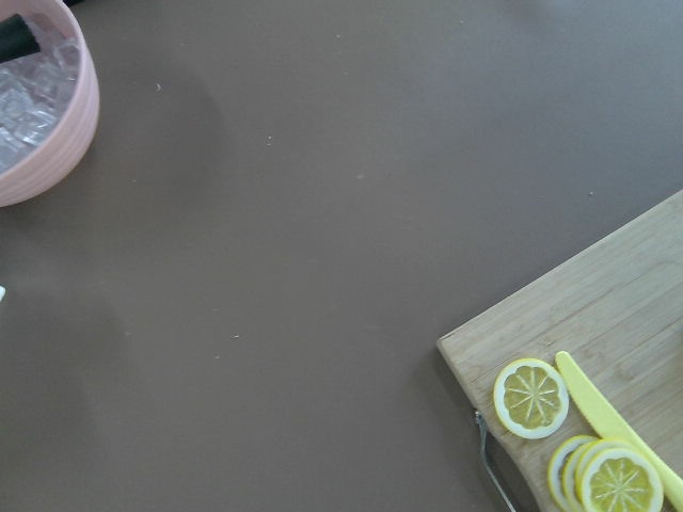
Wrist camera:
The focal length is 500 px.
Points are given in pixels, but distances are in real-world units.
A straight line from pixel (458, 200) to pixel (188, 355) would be 27 centimetres long.
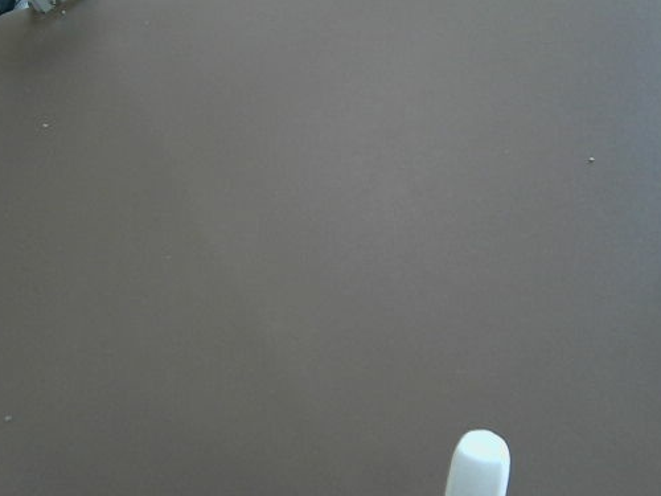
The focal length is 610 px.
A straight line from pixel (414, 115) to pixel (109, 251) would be 20 centimetres long.
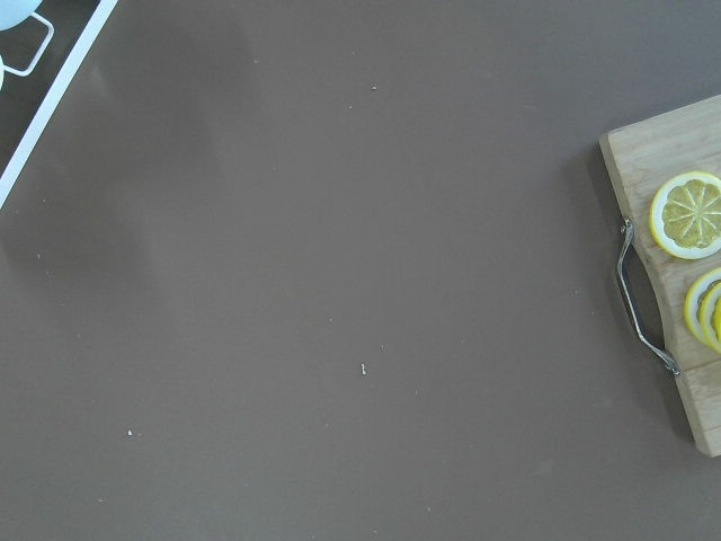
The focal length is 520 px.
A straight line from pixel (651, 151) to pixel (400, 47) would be 19 centimetres long.
